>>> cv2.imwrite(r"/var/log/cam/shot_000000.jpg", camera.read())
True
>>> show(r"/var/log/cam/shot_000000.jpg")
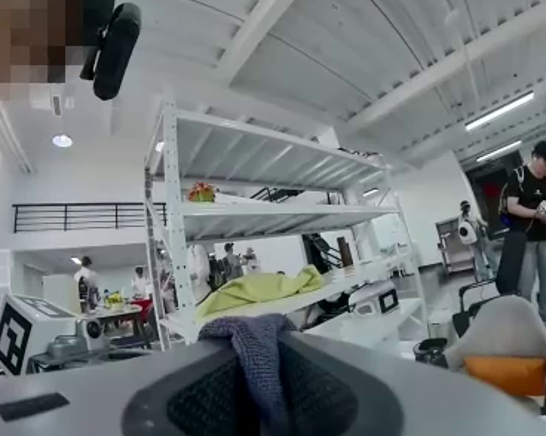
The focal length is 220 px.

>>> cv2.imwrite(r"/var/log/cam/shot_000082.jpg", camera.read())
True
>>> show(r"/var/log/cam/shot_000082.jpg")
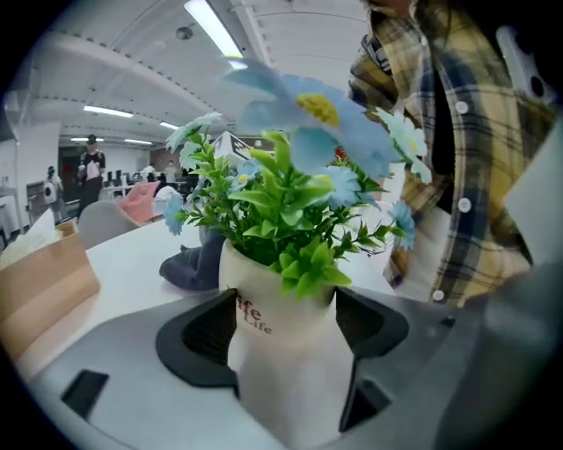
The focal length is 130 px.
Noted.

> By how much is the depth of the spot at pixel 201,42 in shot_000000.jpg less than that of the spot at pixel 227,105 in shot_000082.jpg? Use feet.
3.7 feet
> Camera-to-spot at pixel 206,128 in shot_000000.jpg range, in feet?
3.3 feet
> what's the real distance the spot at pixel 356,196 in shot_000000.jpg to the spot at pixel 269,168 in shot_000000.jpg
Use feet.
4.1 feet
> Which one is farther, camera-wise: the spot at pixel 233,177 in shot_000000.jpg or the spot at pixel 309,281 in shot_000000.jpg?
the spot at pixel 233,177 in shot_000000.jpg
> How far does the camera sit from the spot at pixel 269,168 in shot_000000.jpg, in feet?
5.2 feet
